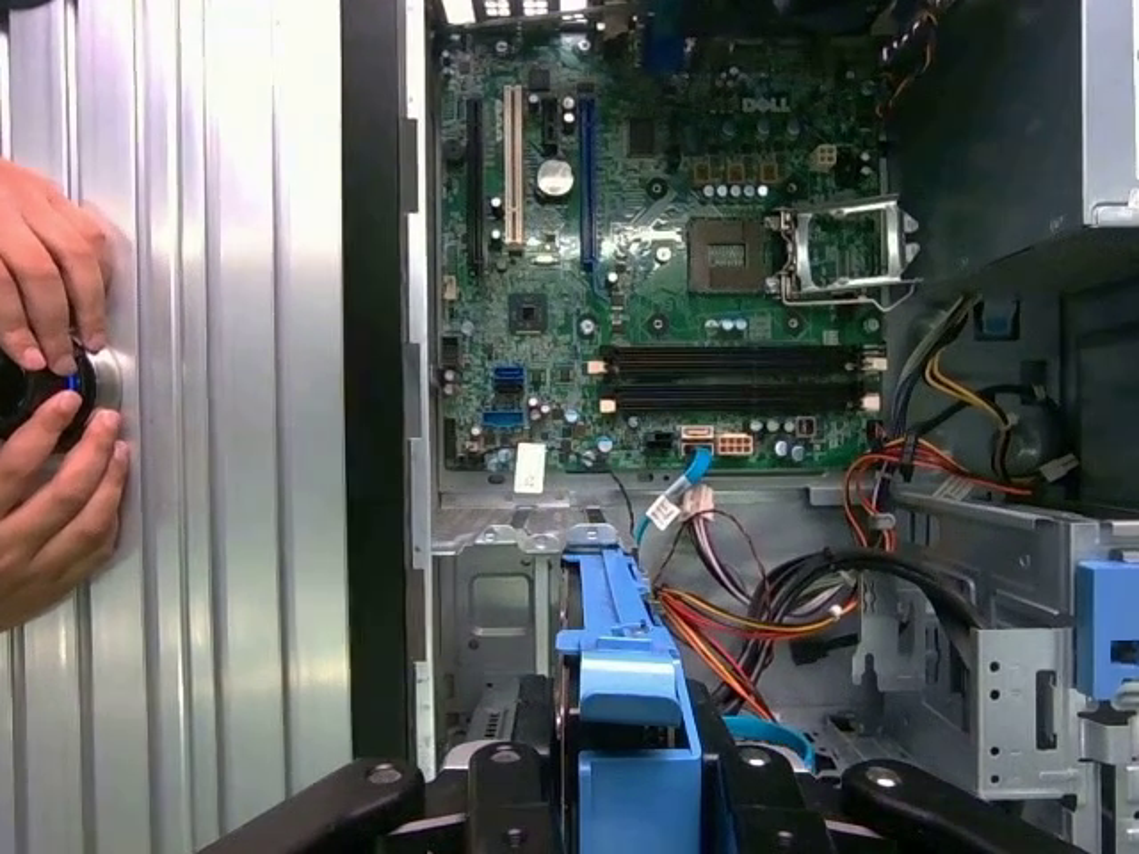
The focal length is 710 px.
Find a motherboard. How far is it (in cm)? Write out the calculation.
Pixel: (618, 330)
Endpoints: (658, 466), (661, 69)
Size in the image = sqrt((661 - 658)^2 + (466 - 69)^2) = 397 px
Real size ≈ 21.9 cm
Distance = focal length * real size / size in the image = 710 * 21.9 / 397 = 39.2 cm
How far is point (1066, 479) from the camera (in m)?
0.39
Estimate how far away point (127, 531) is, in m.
0.40
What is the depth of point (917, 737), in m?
0.36
